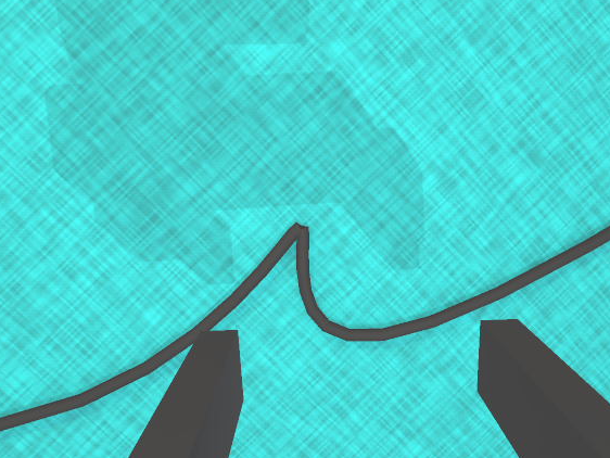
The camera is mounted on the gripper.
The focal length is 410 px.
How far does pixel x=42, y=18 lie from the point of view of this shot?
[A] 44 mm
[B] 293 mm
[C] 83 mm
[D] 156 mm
[D]
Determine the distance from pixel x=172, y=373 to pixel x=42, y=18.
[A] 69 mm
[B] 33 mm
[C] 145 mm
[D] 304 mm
[C]
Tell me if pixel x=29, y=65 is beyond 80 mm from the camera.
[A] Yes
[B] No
[A]
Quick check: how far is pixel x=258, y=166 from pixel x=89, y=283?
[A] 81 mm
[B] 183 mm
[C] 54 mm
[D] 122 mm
[A]
